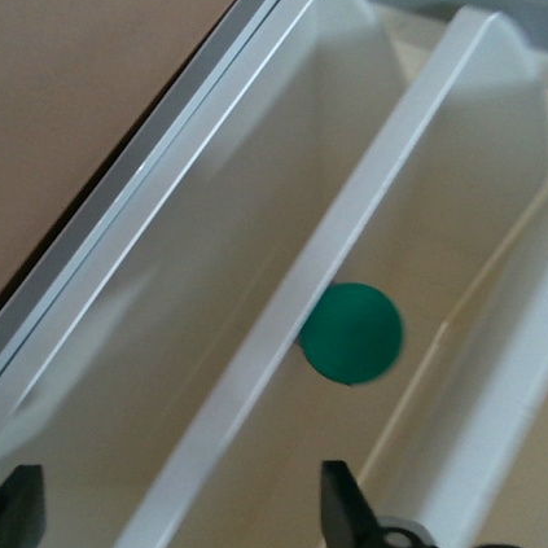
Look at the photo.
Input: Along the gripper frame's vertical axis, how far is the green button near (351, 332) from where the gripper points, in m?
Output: 0.039 m up
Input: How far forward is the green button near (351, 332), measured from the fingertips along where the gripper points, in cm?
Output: 5.2 cm
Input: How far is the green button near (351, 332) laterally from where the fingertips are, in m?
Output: 0.067 m right
